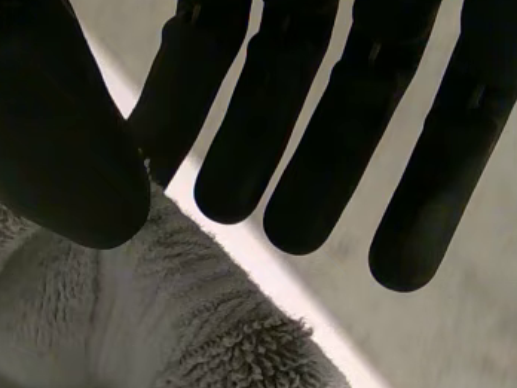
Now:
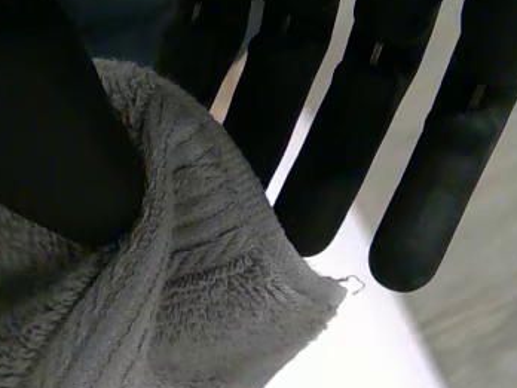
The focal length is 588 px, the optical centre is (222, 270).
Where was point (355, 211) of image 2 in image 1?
[127, 85]
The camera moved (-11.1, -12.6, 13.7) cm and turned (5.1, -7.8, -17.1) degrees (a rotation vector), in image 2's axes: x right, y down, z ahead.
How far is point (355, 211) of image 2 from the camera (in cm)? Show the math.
Same point in image 1: (127, 85)
Lens distortion: small
Without the rotation = (127, 85) rotated by (-5.1, 7.8, 17.1) degrees = (257, 134)
Disparity in x = 257 - 355 = -98 px
Pixels from centre = 257 - 222 = 35 px
Depth = (focal length * move right - pixels from centre * move ahead) / disparity = (588 * (-11.1) - 35 * 13.7) / (-98) = (-6526.8 - 479.5) / (-98) = -7006.3 / (-98) = 71.5 cm
